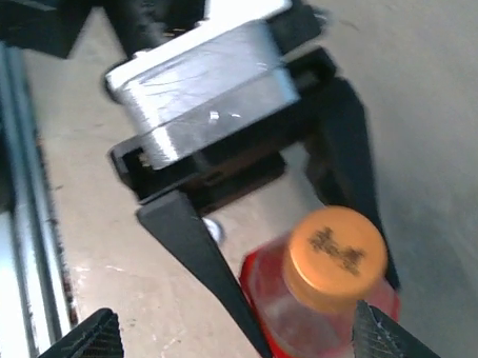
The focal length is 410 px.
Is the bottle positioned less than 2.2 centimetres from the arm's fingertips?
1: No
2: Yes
1
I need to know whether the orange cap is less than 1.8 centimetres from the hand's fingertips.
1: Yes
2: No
2
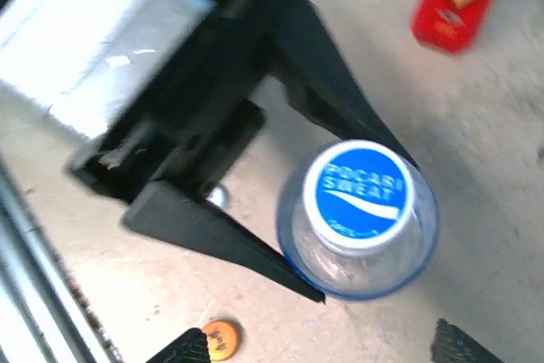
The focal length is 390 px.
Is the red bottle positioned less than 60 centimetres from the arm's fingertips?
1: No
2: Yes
2
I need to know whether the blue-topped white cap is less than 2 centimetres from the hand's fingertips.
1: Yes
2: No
2
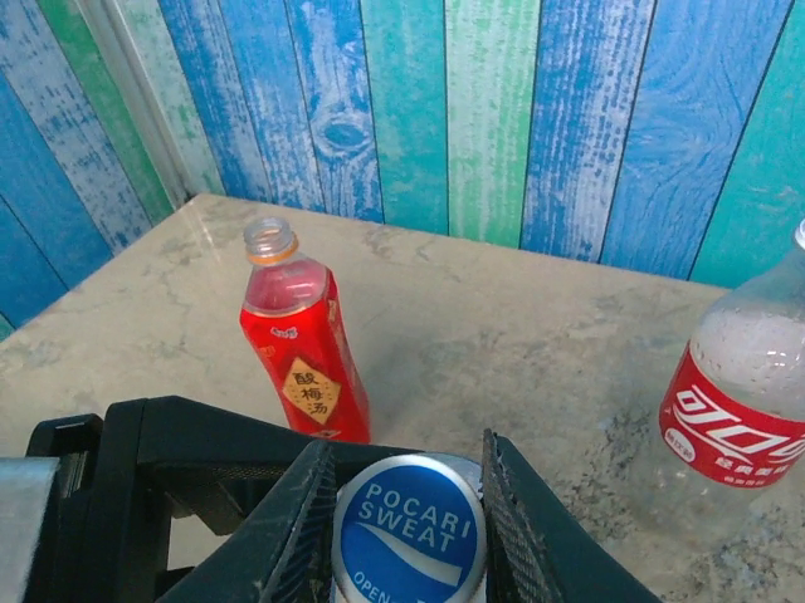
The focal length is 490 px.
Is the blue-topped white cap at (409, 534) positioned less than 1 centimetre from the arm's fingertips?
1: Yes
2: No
2
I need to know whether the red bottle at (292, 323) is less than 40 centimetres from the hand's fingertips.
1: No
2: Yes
2
